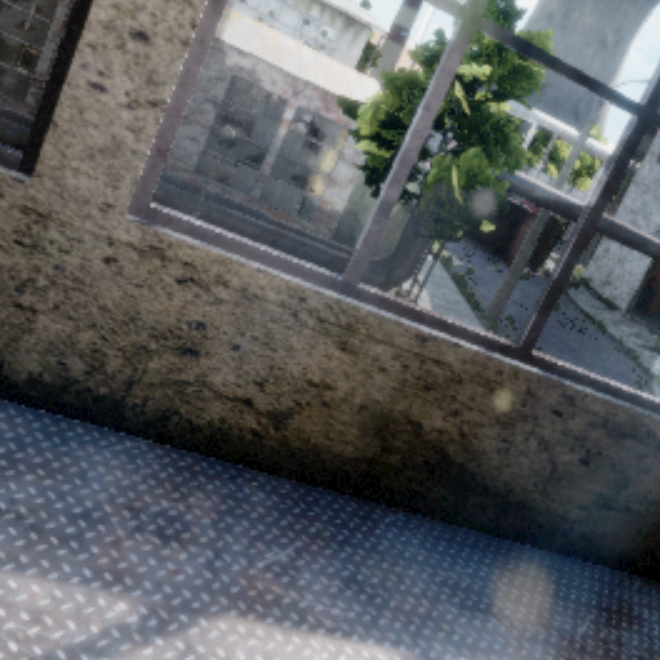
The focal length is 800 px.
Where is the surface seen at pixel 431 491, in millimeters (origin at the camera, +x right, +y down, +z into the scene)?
(528, 809, 3993)

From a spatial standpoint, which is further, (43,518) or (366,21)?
(366,21)

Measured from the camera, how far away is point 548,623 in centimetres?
356

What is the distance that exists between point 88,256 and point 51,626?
1.45 meters

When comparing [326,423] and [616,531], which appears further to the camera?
[616,531]

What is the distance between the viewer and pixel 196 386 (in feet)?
12.1

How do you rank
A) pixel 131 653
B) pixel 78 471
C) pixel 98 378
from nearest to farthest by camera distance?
pixel 131 653, pixel 78 471, pixel 98 378

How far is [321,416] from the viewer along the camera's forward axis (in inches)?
150

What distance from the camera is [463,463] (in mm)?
3951

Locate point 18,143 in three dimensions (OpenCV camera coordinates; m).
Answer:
(-7.12, -4.44, 20.96)

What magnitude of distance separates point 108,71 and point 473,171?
1686 cm

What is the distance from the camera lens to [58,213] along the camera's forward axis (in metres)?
3.40

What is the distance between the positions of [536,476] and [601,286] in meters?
43.8

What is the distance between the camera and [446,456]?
393cm

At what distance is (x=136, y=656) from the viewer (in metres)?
2.63

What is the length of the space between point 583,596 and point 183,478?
6.65 feet

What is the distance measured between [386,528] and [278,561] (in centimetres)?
69

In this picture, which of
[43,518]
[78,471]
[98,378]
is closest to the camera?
[43,518]

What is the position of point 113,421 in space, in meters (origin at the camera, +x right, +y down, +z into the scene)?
(-0.89, 0.39, 3.74)

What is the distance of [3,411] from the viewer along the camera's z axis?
3.59 metres

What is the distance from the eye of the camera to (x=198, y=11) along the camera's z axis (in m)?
3.15

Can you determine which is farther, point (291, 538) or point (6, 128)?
point (6, 128)

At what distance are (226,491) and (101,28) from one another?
1904mm
